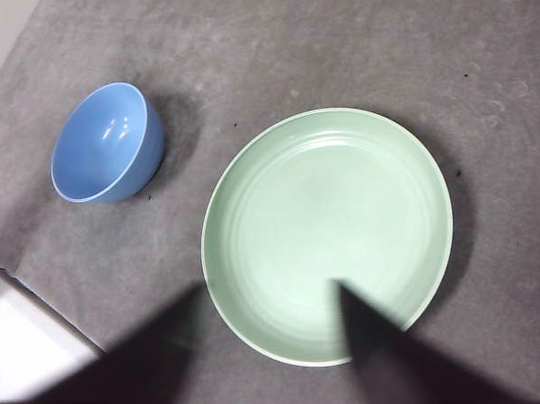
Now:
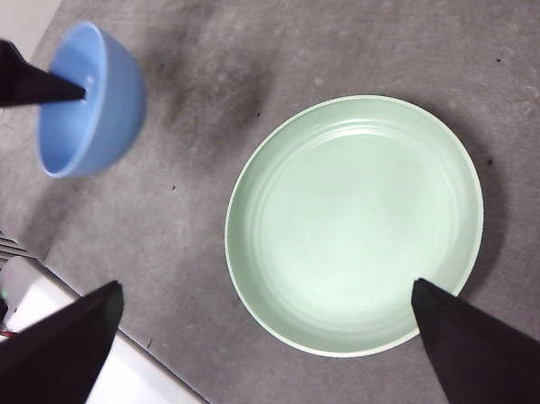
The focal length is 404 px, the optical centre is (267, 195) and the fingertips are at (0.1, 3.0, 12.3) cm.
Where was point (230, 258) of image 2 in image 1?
[207, 267]
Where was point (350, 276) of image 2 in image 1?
[325, 285]
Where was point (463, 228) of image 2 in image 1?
[433, 236]
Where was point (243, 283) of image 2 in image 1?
[220, 293]
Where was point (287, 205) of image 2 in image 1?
[264, 214]
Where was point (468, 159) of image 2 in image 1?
[438, 171]
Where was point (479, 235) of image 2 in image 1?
[448, 244]
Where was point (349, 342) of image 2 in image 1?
[325, 351]
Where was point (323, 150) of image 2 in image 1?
[299, 160]
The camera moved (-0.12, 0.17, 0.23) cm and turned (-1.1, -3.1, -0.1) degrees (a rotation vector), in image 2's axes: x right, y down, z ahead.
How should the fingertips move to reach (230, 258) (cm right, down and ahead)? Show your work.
In image 1: (207, 267)
Lens distortion: small
With the camera's turn undone = (207, 267) rotated by (1.1, 3.1, 0.1) degrees = (229, 258)
Shift in x = 229 − 230 = -1 px, too small to triangulate
Depth by eye ≈ 33.7 cm
Right of the camera = (x − centre x) × depth / focal length = (230 − 267) × 33.7 / 404 = -3.1 cm
Down from the camera = (y − centre y) × depth / focal length = (258 − 195) × 33.7 / 404 = 5.3 cm
Offset = (right, down, depth) − fingertips = (-3.1, 5.3, 33.7) − (0.1, 3.0, 12.3) = (-3.2, 2.3, 21.4) cm
Between the fingers? no
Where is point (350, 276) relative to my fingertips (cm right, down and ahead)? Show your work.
In image 1: (325, 285)
Lens distortion: small
With the camera's turn undone = (325, 285) rotated by (1.1, 3.1, 0.1) degrees = (347, 278)
Shift in x = 347 − 350 = -3 px, too small to triangulate
Depth by eye ≈ 30.5 cm
Right of the camera = (x − centre x) × depth / focal length = (350 − 267) × 30.5 / 404 = 6.3 cm
Down from the camera = (y − centre y) × depth / focal length = (276 − 195) × 30.5 / 404 = 6.1 cm
Offset = (right, down, depth) − fingertips = (6.3, 6.1, 30.5) − (0.1, 3.0, 12.3) = (6.2, 3.1, 18.2) cm
Between the fingers? no
